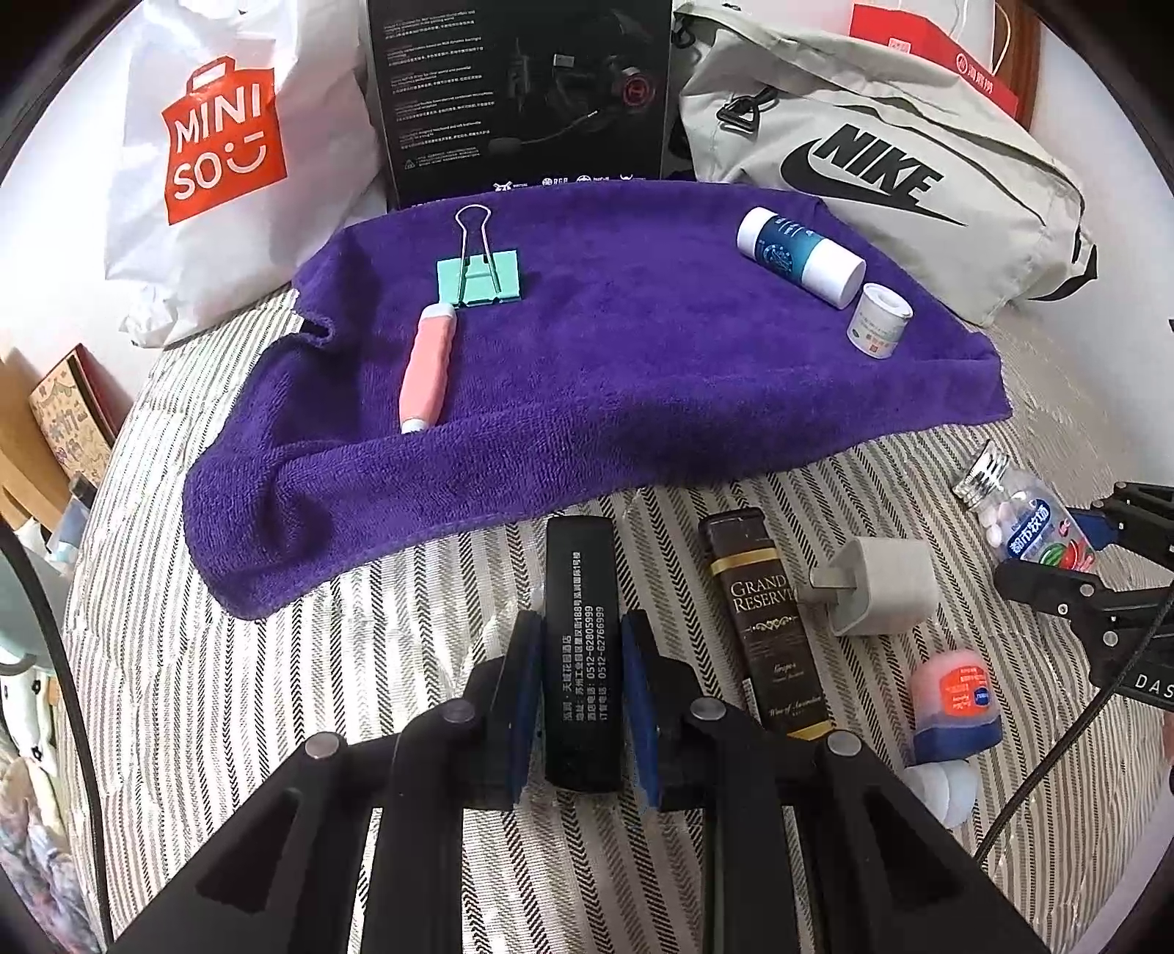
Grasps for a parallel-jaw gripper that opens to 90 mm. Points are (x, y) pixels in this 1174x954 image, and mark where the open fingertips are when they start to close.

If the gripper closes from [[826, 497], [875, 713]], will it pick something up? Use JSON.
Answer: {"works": true}

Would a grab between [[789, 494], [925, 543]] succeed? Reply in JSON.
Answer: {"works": false, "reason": "misses"}

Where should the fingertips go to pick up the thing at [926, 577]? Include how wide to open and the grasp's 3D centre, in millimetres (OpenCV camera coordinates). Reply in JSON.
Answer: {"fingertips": [[843, 530], [858, 669]], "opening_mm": 48, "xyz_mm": [87, 28, 123]}

